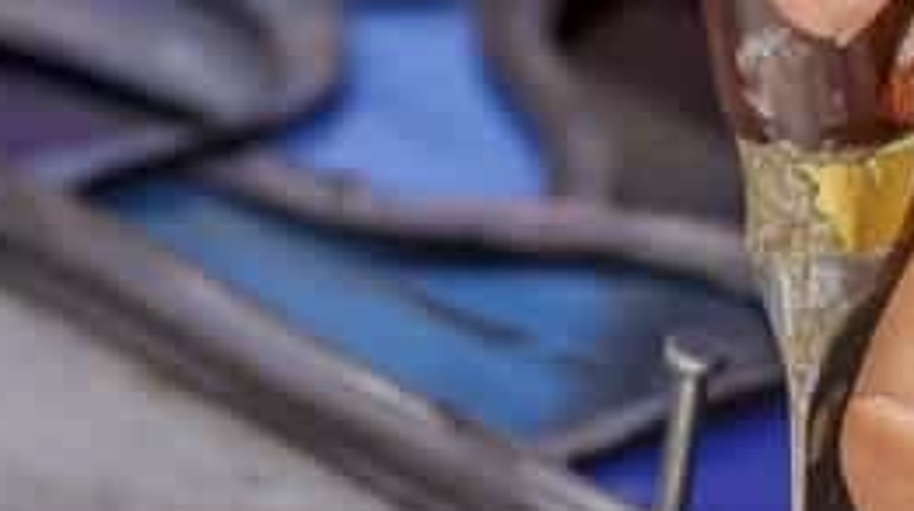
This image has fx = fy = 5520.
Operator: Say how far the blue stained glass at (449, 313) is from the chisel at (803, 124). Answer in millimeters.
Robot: About 192 millimeters
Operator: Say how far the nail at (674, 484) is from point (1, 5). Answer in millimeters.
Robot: About 246 millimeters
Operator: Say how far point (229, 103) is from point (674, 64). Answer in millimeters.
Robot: About 63 millimeters
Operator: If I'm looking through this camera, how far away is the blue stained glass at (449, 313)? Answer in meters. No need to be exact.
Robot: About 0.71 meters
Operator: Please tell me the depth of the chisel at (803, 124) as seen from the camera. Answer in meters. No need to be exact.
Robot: About 0.52 meters
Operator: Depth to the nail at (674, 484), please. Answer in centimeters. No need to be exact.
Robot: About 60 centimeters
